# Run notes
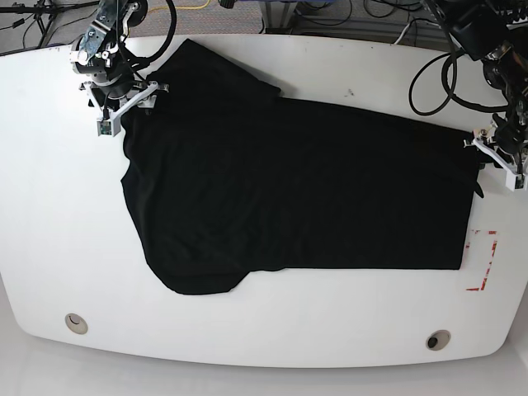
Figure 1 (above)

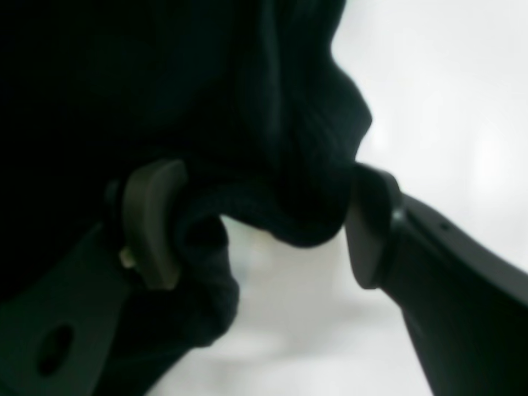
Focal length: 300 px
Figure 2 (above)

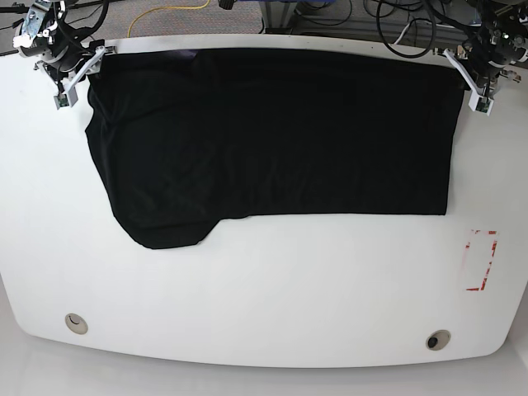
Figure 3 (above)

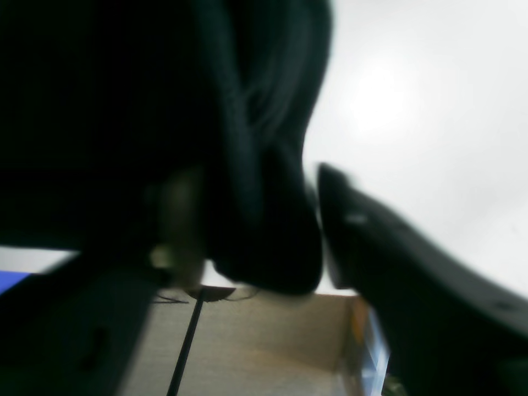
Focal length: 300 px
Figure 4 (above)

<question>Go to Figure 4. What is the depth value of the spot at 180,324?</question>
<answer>Its depth is about 43.3 inches.</answer>
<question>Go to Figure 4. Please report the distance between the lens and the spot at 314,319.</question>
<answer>About 43.6 inches.</answer>
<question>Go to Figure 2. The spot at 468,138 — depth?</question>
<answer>6.0 inches, roughly.</answer>
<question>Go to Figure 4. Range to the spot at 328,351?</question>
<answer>Estimated at 45.4 inches.</answer>
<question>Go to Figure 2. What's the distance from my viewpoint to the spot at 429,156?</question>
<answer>That's 6.1 inches.</answer>
